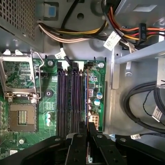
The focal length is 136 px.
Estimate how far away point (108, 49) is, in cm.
20.3
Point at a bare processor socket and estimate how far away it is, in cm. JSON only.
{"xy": [22, 118], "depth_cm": 19.9}
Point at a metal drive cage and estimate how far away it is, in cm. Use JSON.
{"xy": [160, 51], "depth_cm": 8.7}
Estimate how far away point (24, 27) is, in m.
0.131
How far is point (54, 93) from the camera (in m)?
0.197
